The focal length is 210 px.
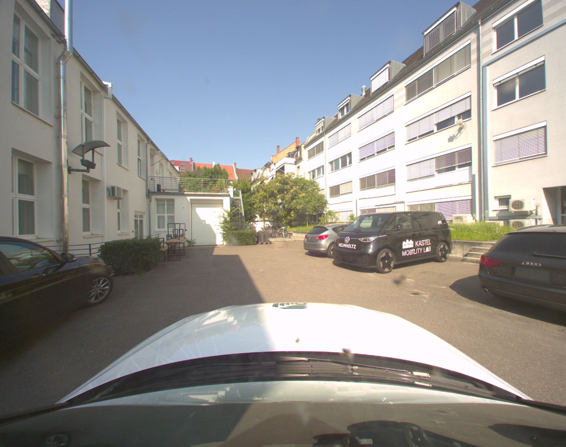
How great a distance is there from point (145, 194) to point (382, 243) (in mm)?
15660

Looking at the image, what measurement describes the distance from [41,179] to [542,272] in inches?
483

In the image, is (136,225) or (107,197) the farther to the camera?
(136,225)

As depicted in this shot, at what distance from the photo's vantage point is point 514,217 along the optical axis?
10.9 metres

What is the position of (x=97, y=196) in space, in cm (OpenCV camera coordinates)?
(-841, -114, 942)

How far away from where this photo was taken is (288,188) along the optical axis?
1030 inches

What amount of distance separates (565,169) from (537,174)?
0.85m

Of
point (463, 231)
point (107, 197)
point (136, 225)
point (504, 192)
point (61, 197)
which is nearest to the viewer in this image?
point (61, 197)

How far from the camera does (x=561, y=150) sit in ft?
31.2

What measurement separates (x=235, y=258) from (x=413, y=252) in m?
6.79

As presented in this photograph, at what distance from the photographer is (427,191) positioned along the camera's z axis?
15031mm

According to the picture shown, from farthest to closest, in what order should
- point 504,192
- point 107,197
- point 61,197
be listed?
point 504,192 > point 107,197 > point 61,197

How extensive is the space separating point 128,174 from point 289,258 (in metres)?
10.7

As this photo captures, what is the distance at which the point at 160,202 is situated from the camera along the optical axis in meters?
16.0

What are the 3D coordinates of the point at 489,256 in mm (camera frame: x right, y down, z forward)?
(3557, 589, 3729)

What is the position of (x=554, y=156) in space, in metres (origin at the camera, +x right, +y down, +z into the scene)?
(12.21, -2.95, 9.67)

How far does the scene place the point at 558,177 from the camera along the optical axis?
9.57m

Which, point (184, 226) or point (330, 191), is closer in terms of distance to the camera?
point (184, 226)

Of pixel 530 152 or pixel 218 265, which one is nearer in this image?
pixel 218 265

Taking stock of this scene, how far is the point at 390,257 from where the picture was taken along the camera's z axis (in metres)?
6.42

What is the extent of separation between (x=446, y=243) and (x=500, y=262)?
200 inches

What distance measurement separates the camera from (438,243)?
7.69 meters

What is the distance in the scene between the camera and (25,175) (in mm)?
6524
